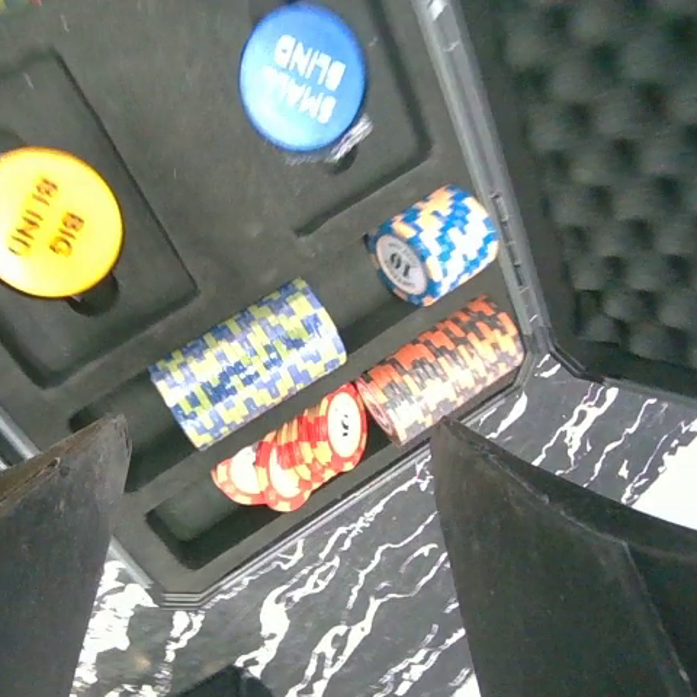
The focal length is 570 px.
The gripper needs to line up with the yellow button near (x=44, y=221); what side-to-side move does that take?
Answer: 8.0 cm left
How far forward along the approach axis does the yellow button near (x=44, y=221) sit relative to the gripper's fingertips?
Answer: 7.8 cm
